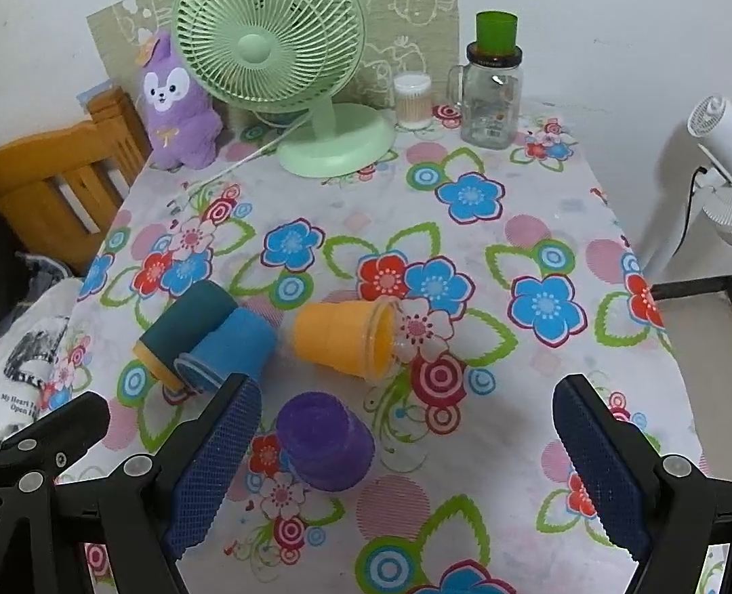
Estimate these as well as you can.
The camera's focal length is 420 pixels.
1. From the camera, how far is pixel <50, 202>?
29.4 inches
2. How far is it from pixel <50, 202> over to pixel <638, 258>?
58.2 inches
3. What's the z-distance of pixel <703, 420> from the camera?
35.8 inches
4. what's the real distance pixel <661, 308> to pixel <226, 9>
55.9 inches
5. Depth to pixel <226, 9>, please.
12.6 inches
